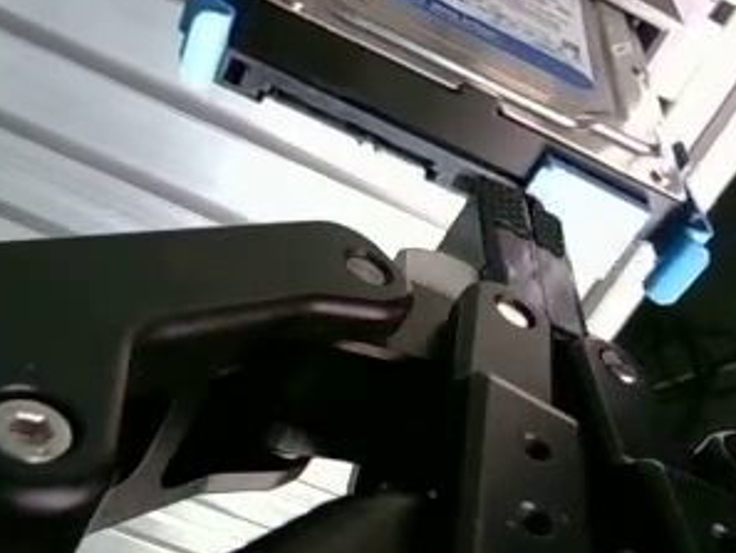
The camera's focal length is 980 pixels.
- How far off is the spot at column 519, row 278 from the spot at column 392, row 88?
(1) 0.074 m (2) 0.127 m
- 1
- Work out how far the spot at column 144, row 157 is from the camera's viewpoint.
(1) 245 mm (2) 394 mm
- 2
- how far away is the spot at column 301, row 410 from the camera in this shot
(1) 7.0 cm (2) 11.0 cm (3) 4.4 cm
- 2
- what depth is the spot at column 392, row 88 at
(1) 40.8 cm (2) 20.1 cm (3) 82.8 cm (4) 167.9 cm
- 2
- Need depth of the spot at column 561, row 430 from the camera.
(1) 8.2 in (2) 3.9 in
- 2
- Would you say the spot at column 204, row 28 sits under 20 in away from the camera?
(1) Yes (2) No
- 1
